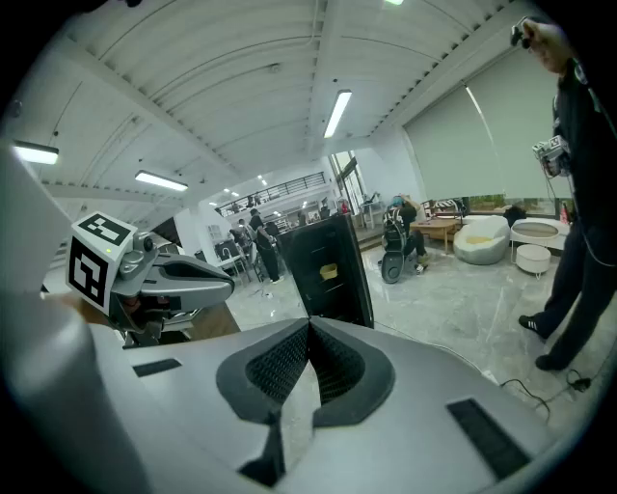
Which is further off, pixel <317, 149> or pixel <331, 282>?
pixel <317, 149>

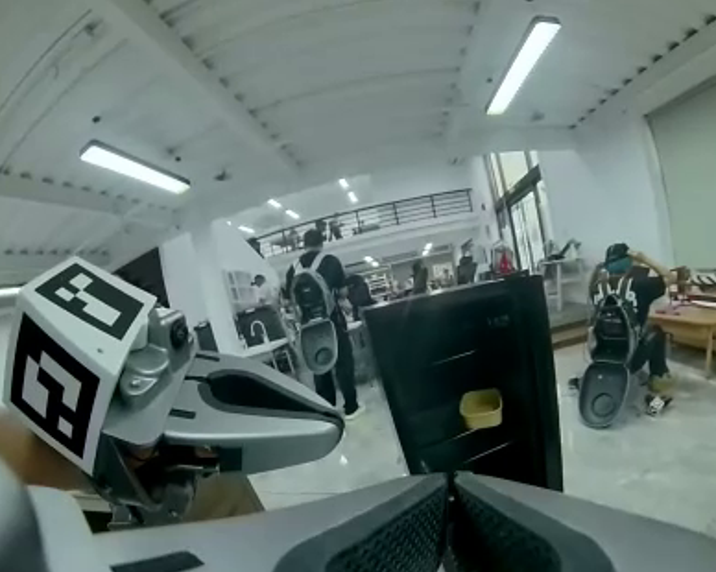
Which is further off, pixel <493, 303> or pixel <598, 131>?
pixel <598, 131>

